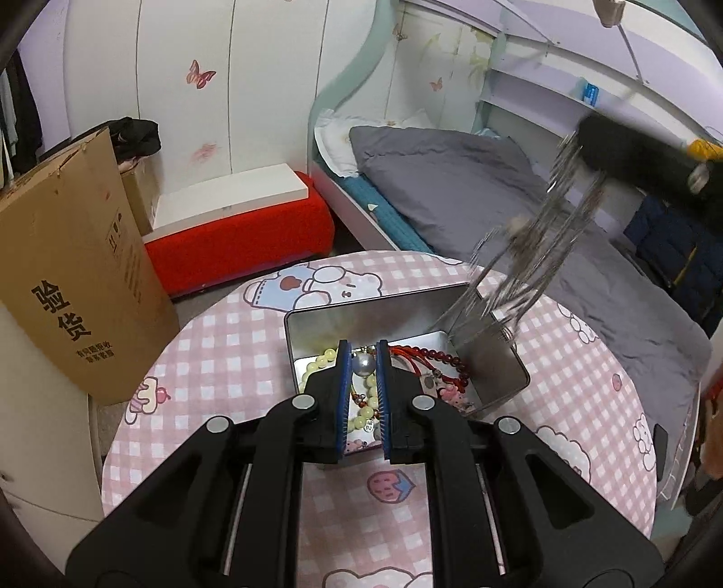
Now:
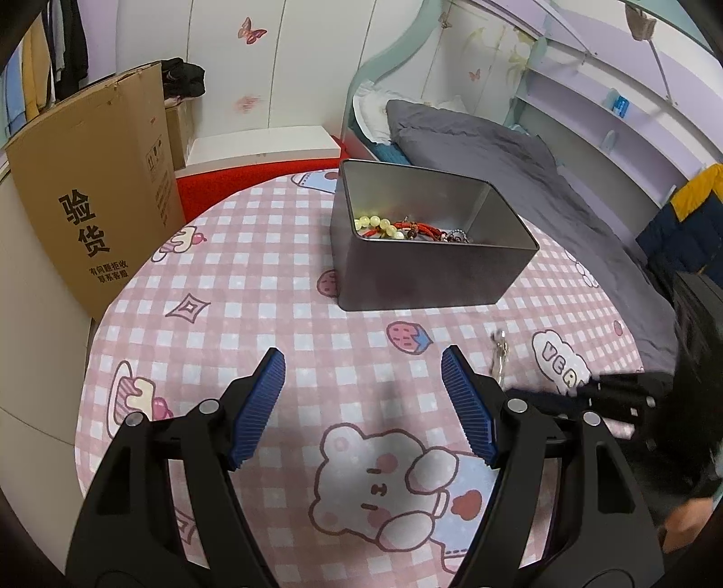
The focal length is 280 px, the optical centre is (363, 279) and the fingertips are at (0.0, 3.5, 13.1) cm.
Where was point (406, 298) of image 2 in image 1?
[381, 448]
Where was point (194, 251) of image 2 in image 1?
[162, 412]
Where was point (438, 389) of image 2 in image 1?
[422, 528]
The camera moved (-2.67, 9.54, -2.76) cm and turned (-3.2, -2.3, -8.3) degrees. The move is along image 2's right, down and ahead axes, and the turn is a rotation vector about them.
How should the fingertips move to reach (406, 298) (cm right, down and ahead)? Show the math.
Same point in image 1: (381, 448)
Lens distortion: too large to triangulate
Estimated depth ≈ 19.3 cm
Right of the camera = (x − centre x) × depth ÷ focal length = (406 − 363) × 19.3 ÷ 280 = 3.0 cm
Down from the camera = (y − centre y) × depth ÷ focal length = (298 − 279) × 19.3 ÷ 280 = 1.3 cm
From the fingertips = (right, down, depth) − fingertips = (3.0, 1.3, 19.3) − (0.0, 3.5, 13.1) = (3.0, -2.2, 6.2) cm
Would closing now pinch that exact spot? no
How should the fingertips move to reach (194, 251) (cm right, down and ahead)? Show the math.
Same point in image 1: (162, 412)
Lens distortion: too large to triangulate
Estimated depth ≈ 19.8 cm
Right of the camera ≈ -13.8 cm
Down from the camera ≈ -2.2 cm
From the fingertips = (right, down, depth) − fingertips = (-13.8, -2.2, 19.8) − (0.0, 3.5, 13.1) = (-13.8, -5.7, 6.7) cm
Would closing now pinch that exact spot? no
